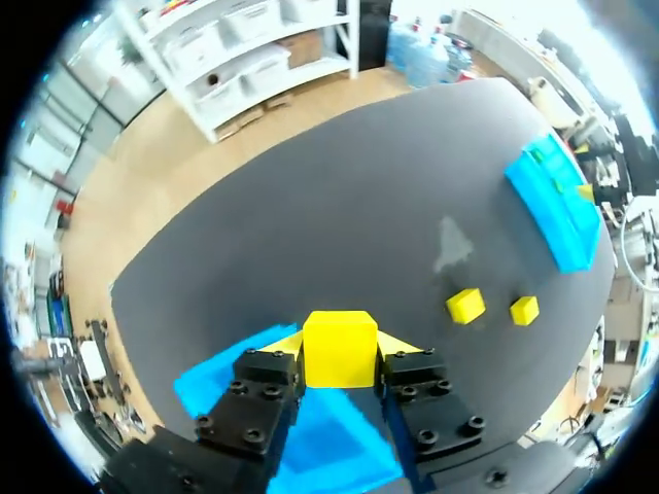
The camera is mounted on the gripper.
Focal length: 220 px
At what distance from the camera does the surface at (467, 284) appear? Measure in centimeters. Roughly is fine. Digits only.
24

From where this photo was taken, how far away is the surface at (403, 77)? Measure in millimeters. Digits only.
1257

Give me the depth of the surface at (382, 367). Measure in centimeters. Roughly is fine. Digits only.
8

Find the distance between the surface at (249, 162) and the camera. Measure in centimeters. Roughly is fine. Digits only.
28

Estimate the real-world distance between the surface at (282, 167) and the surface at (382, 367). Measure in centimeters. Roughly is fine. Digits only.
27

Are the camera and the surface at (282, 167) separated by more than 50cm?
nope

